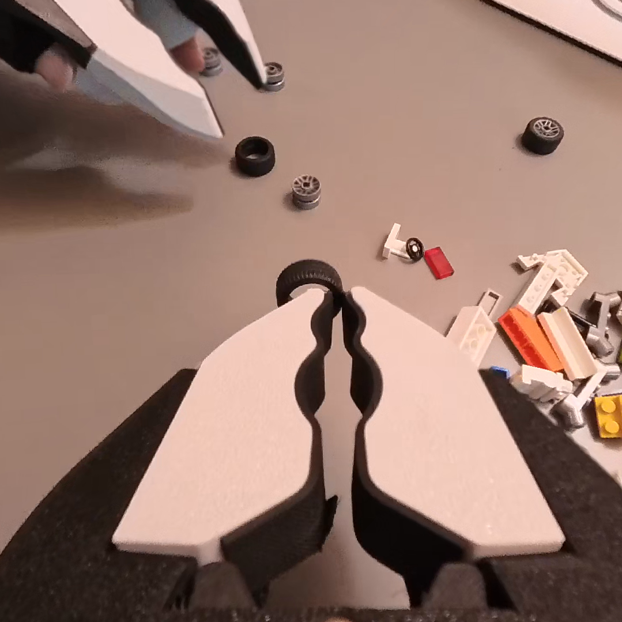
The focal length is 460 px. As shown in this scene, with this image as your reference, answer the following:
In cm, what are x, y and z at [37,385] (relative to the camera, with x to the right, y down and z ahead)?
(-11.1, 3.1, 19.7)

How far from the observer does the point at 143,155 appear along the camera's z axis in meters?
0.262

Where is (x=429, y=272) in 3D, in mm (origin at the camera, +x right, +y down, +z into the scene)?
(58, -18, 222)

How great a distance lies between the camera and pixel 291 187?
0.779 ft

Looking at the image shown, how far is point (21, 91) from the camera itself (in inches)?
11.41

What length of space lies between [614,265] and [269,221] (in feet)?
0.569

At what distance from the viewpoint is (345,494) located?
17.2 cm

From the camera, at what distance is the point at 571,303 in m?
0.212

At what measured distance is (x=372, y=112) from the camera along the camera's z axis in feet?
0.918

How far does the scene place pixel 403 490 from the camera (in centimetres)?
6.9

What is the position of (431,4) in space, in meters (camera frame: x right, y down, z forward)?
(0.089, -0.221, 0.338)

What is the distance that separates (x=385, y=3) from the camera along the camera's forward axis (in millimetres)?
338

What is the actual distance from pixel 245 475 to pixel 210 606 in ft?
0.065

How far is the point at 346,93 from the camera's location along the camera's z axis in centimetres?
28.9
